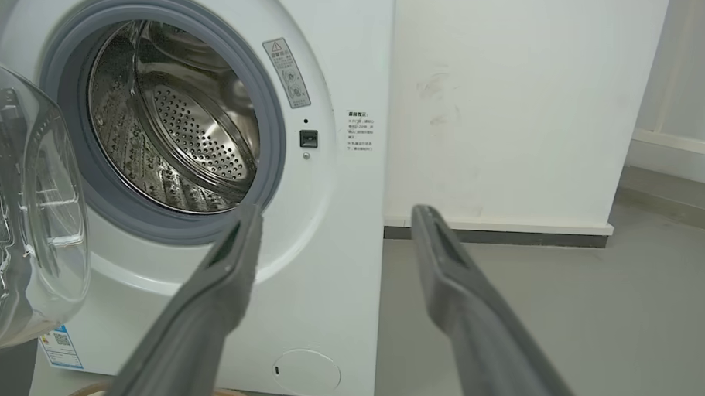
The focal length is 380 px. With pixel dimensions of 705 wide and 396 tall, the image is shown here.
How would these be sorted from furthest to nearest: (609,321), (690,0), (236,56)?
(690,0), (609,321), (236,56)

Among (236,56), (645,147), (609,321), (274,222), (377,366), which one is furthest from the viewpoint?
(645,147)

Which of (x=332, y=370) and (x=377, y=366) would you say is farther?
(x=377, y=366)

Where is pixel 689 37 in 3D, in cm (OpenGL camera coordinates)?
(115.1, 54.9, -132.2)

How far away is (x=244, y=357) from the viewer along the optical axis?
2.049 ft

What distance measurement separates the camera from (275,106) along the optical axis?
1.521 ft

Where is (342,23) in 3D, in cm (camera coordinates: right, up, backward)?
(-1.2, 18.5, -40.2)

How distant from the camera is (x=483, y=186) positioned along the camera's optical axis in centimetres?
110.9

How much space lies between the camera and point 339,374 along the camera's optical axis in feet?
2.05

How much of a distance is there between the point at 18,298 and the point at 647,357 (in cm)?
103.2

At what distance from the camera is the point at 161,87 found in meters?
0.83

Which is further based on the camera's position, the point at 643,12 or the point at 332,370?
the point at 643,12

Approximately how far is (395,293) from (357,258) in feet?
1.56

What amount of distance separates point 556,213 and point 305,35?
98.7cm

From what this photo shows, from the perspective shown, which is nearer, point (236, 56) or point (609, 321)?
point (236, 56)

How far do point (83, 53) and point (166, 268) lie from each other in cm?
32.6

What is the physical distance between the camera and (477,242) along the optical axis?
1.18m

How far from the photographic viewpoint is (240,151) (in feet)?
2.93

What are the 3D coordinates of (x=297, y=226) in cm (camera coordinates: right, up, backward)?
(-7.8, -3.9, -52.8)

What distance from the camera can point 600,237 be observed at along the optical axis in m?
1.15

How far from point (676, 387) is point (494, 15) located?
2.836ft

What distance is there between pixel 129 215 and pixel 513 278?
2.996 feet

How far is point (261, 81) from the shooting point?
0.45 metres
